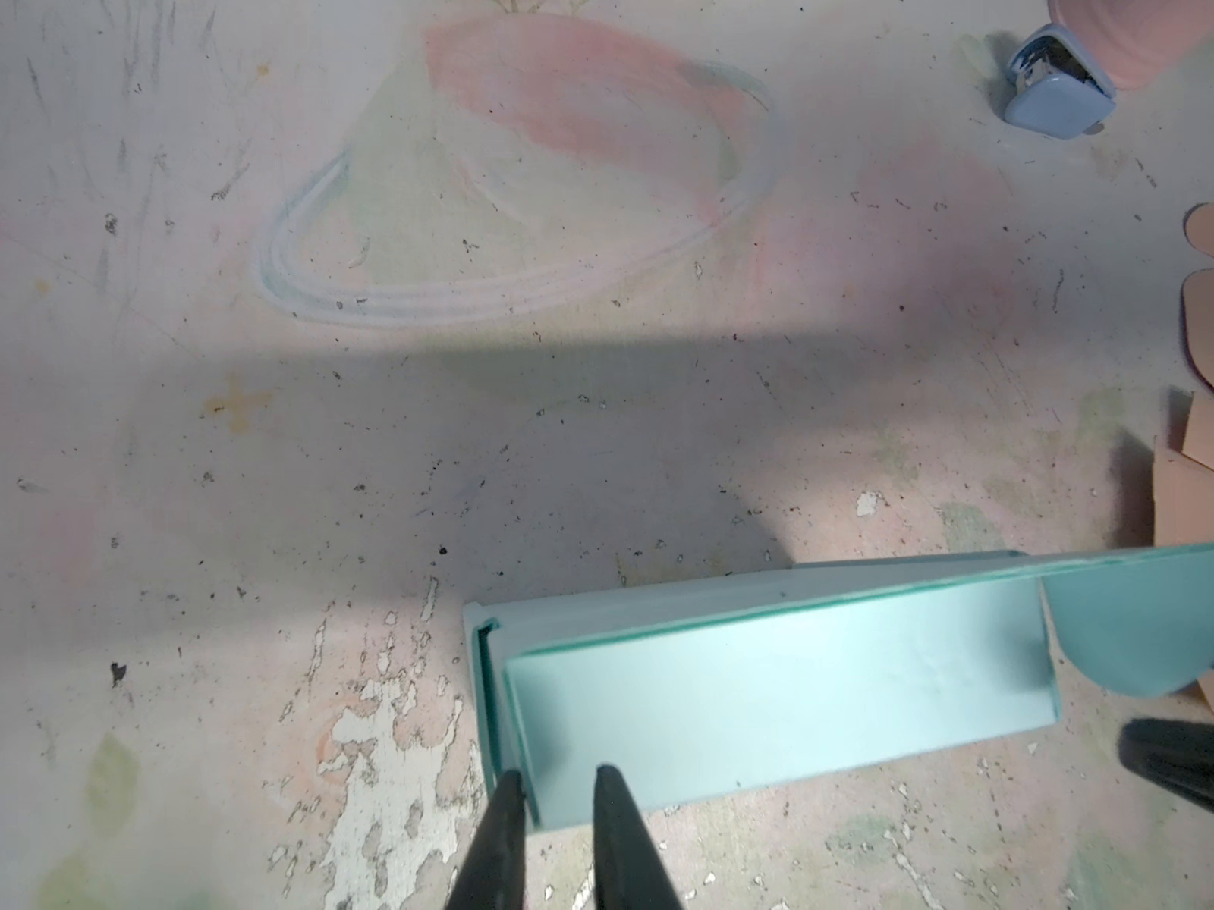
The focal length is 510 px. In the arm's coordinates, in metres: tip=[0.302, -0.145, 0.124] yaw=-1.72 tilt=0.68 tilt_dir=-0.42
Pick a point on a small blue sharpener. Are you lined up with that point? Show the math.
Small blue sharpener: at (1064, 86)
Going straight down, the gripper lands at: (530, 757)
Offset right in the picture ~ 0.315 m
Offset up in the picture ~ 0.301 m
Picture right, in the arm's axes = (cos(yaw), sin(yaw)) = (cos(-1.72), sin(-1.72)) = (-0.149, -0.989)
Picture up, in the arm's axes = (-sin(yaw), cos(yaw)) = (0.989, -0.149)
Move = offset right * picture right + offset up * picture up = 0.315 * (-0.149, -0.989) + 0.301 * (0.989, -0.149) = (0.251, -0.356) m
Goal = tip + move = (0.302, -0.145) + (0.251, -0.356) = (0.553, -0.501) m
Length of the move = sqrt(0.251**2 + (-0.356)**2) = 0.436 m
Lined up (within 0.02 m)? 0.436 >= 0.02, so no
